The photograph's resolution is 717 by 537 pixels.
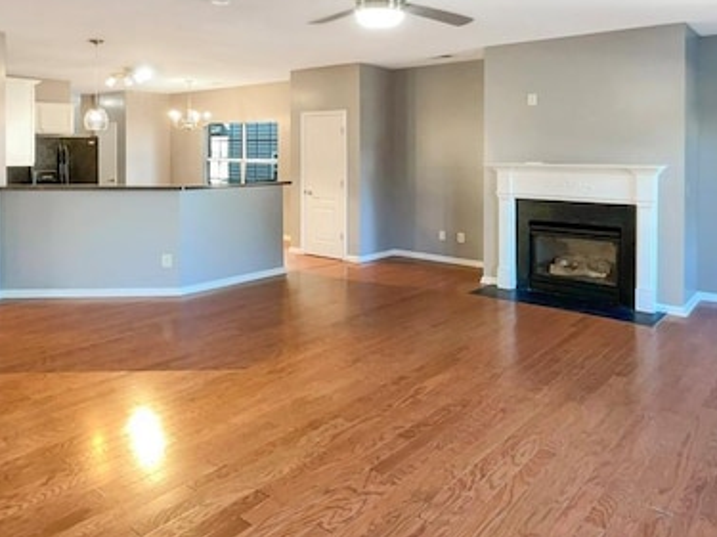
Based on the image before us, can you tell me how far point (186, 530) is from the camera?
2480 millimetres

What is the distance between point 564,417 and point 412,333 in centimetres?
190

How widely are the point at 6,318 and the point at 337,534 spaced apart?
4.43m

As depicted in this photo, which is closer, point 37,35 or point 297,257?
point 37,35

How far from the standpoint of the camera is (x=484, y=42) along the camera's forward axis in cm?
693

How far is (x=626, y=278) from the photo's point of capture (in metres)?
6.38

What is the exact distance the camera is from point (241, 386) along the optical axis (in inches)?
161

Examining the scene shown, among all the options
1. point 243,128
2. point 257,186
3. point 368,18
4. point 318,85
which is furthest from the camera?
point 243,128

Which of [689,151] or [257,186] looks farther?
[257,186]

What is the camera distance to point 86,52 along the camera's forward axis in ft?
25.2

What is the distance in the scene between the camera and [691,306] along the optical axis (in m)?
6.31

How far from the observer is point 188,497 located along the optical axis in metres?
2.72

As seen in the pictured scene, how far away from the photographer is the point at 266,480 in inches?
113

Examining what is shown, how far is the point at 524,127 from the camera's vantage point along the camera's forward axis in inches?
275

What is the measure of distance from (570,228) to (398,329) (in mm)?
2256

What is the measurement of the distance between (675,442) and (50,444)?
299cm

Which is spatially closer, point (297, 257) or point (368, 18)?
point (368, 18)

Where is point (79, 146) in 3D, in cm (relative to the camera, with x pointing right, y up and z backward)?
(-327, 142, -807)

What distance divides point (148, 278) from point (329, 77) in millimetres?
3786

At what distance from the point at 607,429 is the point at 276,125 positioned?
8.50 m

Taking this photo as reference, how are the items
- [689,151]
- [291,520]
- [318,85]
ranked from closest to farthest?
[291,520] < [689,151] < [318,85]

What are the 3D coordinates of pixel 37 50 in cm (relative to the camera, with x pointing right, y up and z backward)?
(-352, 238, -758)

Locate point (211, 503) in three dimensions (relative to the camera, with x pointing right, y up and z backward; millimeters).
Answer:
(-580, -927, -2679)
